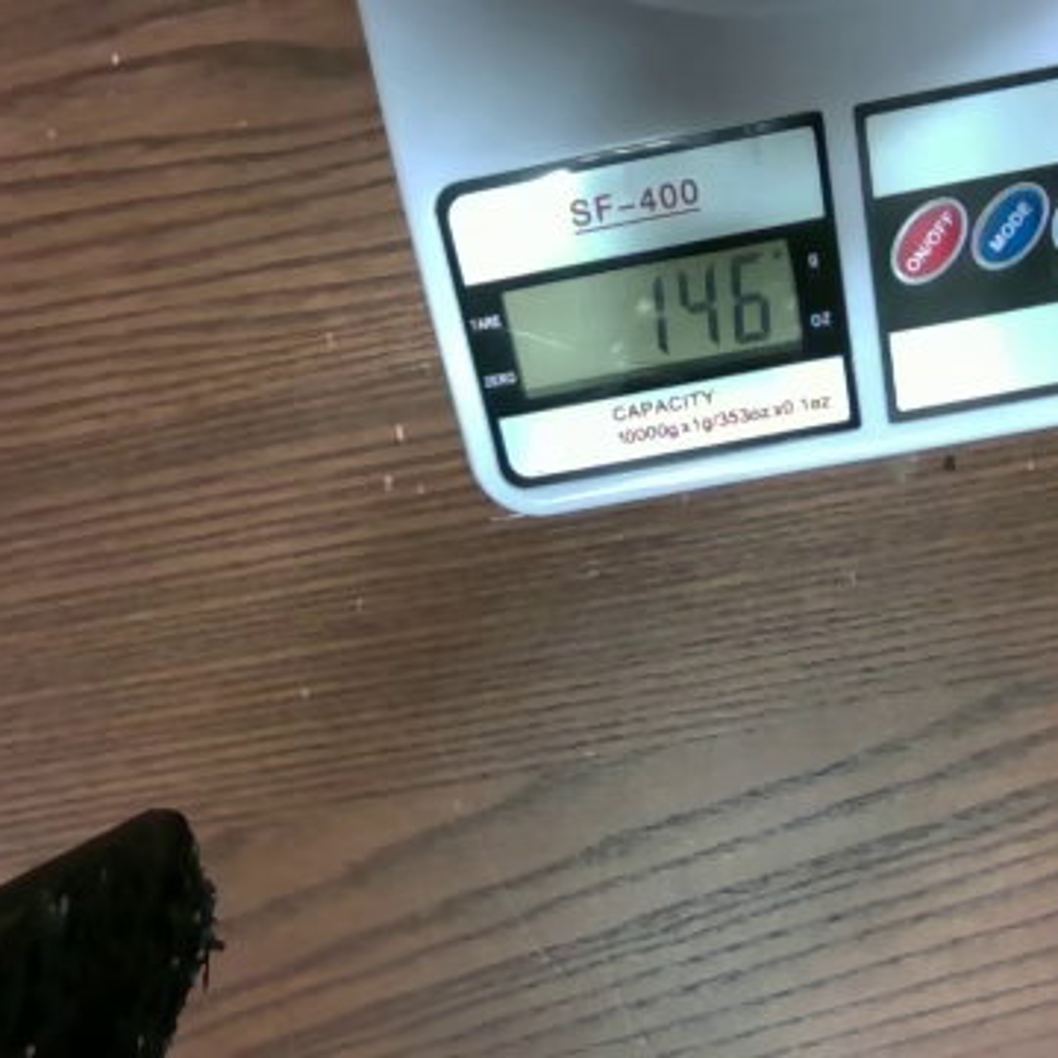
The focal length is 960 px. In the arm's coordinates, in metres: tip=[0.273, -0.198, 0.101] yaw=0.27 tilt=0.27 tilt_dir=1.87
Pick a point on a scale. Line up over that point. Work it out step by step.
Scale: pixel (830, 233)
Spot straight below the gripper: (674, 595)
Offset right in the image ≈ 0.027 m
Offset up in the image ≈ 0.071 m
Image right, in the arm's axes = (cos(yaw), sin(yaw)) = (cos(0.27), sin(0.27)) = (0.964, 0.267)
Image up, in the arm's axes = (-sin(yaw), cos(yaw)) = (-0.267, 0.964)
Move = offset right · image right + offset up · image up = 0.027 · (0.964, 0.267) + 0.071 · (-0.267, 0.964) = (0.007, 0.076) m
Target = tip + move = (0.273, -0.198) + (0.007, 0.076) = (0.280, -0.122) m
Distance to move = √(0.007² + 0.076²) = 0.076 m
Lined up to begin with (within 0.02 m)? 0.076 ≥ 0.02, so no
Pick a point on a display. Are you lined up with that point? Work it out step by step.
Display: pixel (686, 310)
Spot straight below the gripper: (674, 595)
Offset right in the image ≈ 0.002 m
Offset up in the image ≈ 0.059 m
Image right, in the arm's axes = (cos(yaw), sin(yaw)) = (cos(0.27), sin(0.27)) = (0.964, 0.267)
Image up, in the arm's axes = (-sin(yaw), cos(yaw)) = (-0.267, 0.964)
Move = offset right · image right + offset up · image up = 0.002 · (0.964, 0.267) + 0.059 · (-0.267, 0.964) = (-0.014, 0.057) m
Target = tip + move = (0.273, -0.198) + (-0.014, 0.057) = (0.259, -0.141) m
Distance to move = √((-0.014)² + 0.057²) = 0.059 m
Lined up (within 0.02 m)? 0.059 ≥ 0.02, so no
